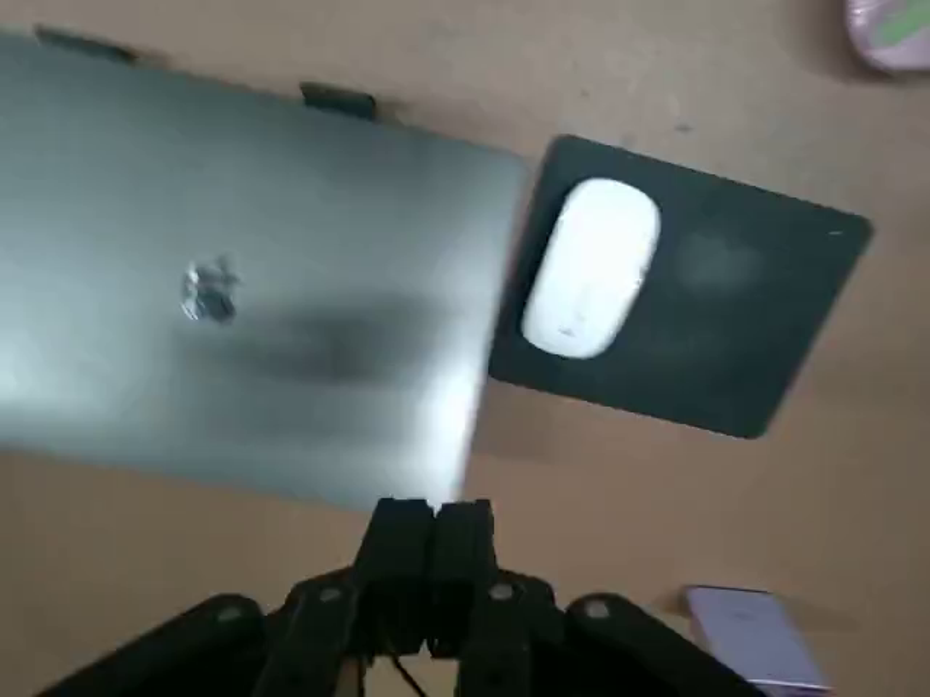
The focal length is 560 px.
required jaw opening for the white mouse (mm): 61
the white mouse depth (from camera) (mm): 324
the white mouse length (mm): 109
